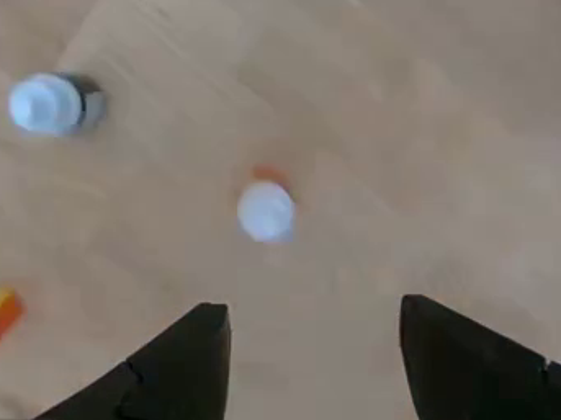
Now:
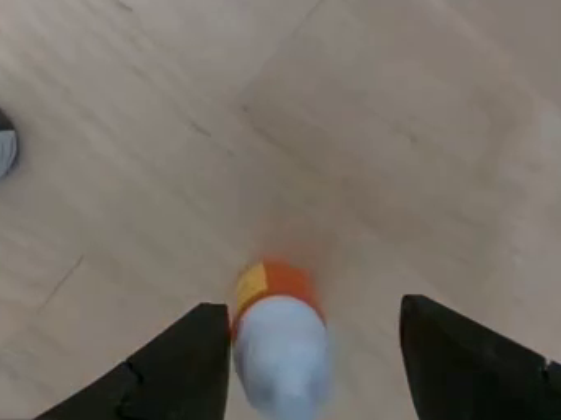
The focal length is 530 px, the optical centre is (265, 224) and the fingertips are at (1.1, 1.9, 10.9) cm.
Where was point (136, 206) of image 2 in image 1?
[175, 136]
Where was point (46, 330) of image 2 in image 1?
[121, 218]
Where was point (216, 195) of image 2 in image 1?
[224, 128]
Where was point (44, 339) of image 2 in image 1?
[119, 225]
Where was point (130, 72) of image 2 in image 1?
[168, 53]
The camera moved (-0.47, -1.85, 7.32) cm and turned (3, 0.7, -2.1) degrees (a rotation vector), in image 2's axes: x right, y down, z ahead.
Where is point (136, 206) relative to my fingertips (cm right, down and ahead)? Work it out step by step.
In image 1: (175, 136)
Lens distortion: small
With the camera's turn undone = (175, 136) rotated by (-3, -0.7, 2.1) degrees = (172, 161)
Parallax in y = 161 - 206 = -45 px
Pixels from centre = 161 - 224 = -63 px
Depth = (focal length × move down - pixels from centre × move ahead) / parallax = (530 × (-1.85) - (-63) × 7.32) / (-45) = (-980.5 - (-461.16)) / (-45) = -519.34 / (-45) = 11.5 cm
Right of the camera = (x - centre x) × depth / focal length = (136 - 265) × 11.5 / 530 = -2.8 cm
Down from the camera = (y - centre y) × depth / focal length = (206 - 224) × 11.5 / 530 = -0.4 cm
From the fingertips = (right, down, depth) - fingertips = (-2.8, -0.4, 11.5) - (1.1, 1.9, 10.9) = (-3.9, -2.3, 0.6) cm
Between the fingers? no
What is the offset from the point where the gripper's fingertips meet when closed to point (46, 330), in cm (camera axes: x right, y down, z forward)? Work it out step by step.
In image 1: (121, 218)
Lens distortion: small
With the camera's turn undone = (121, 218) rotated by (-3, -0.7, 2.1) degrees = (114, 240)
Parallax in y = 240 - 330 = -90 px
Pixels from centre = 240 - 224 = 16 px
Depth = (focal length × move down - pixels from centre × move ahead) / parallax = (530 × (-1.85) - 16 × 7.32) / (-90) = (-980.5 - 117.12) / (-90) = -1097.62 / (-90) = 12.2 cm
Right of the camera = (x - centre x) × depth / focal length = (46 - 265) × 12.2 / 530 = -5.0 cm
Down from the camera = (y - centre y) × depth / focal length = (330 - 224) × 12.2 / 530 = 2.4 cm
From the fingertips = (right, down, depth) - fingertips = (-5.0, 2.4, 12.2) - (1.1, 1.9, 10.9) = (-6.1, 0.5, 1.3) cm
Between the fingers? no
